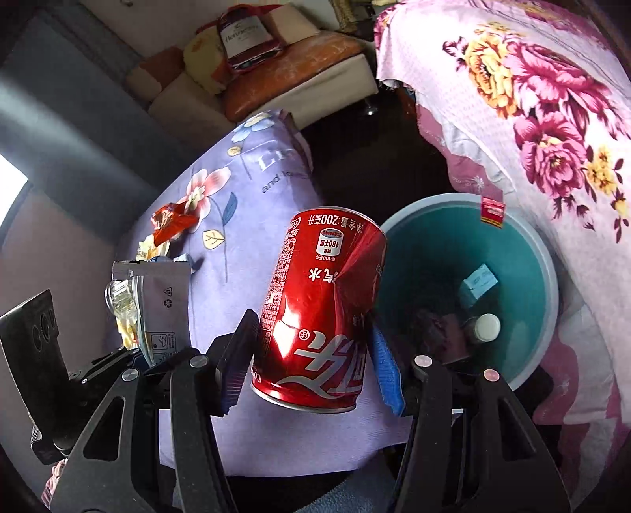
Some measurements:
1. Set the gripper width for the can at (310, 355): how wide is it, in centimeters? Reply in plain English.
Side to side, the width of the can at (310, 355) is about 5 centimetres.
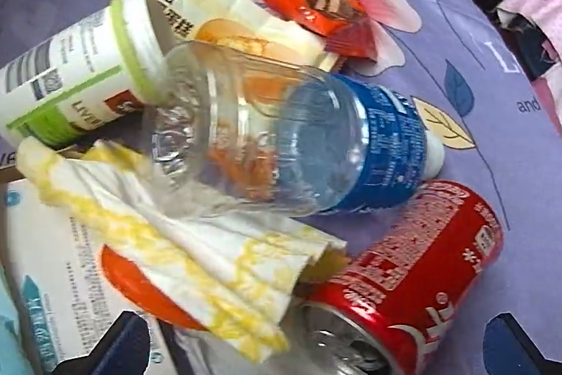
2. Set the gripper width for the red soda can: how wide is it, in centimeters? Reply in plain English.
Side to side, the width of the red soda can is about 4 centimetres.
